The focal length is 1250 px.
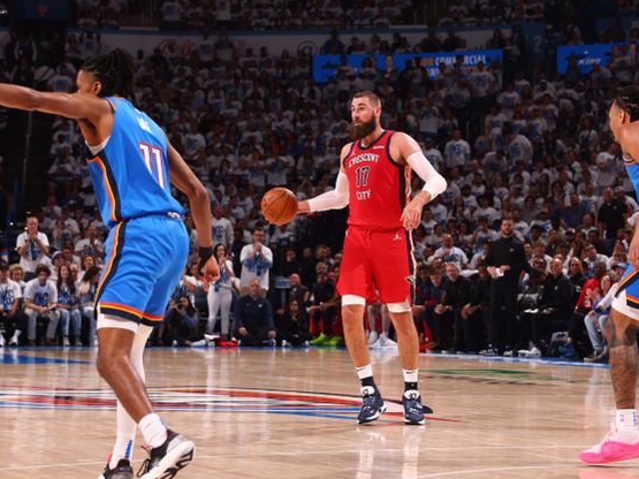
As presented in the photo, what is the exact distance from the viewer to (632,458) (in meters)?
7.01

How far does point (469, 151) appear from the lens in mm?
25263

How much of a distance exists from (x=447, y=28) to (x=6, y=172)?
36.4ft

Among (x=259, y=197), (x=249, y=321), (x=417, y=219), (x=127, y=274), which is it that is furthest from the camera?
(x=259, y=197)

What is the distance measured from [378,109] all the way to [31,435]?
3509 mm

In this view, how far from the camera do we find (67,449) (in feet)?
23.9

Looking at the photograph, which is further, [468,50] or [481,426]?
[468,50]

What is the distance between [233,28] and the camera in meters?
32.4

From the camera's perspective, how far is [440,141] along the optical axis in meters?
26.8

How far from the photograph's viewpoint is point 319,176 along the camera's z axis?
25.9 m

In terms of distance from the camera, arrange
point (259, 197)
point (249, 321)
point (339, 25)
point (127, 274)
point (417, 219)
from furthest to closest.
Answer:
point (339, 25) > point (259, 197) > point (249, 321) > point (417, 219) > point (127, 274)

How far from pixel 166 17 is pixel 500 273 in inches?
643

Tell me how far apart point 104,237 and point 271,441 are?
15.8m

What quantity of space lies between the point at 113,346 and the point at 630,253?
2.95m

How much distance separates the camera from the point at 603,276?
17150 mm

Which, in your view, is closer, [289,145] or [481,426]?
[481,426]

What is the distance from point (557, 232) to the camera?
66.1 feet

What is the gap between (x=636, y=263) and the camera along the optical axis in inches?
275

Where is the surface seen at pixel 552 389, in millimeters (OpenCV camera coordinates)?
(2294, 1482, 12313)

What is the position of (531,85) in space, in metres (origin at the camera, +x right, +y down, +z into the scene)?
(4.70, -3.41, 27.63)

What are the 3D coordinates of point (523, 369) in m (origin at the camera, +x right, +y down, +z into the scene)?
(2.56, 1.63, 15.69)

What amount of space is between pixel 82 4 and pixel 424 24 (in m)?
8.82

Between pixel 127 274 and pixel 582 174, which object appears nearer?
pixel 127 274
